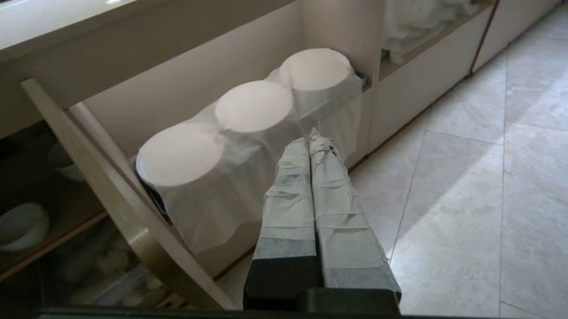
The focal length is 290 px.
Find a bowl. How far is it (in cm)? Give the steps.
Pixel: (22, 226)
Edges: (25, 203), (25, 251)
Size in the image = 251 - 203 = 48 px
Physical size ≈ 11.7 cm
Depth = focal length × physical size / size in the image = 290 × 11.7 / 48 = 70.7 cm
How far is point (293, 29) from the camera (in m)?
1.136
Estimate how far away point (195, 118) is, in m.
0.957
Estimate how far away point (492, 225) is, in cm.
108.8
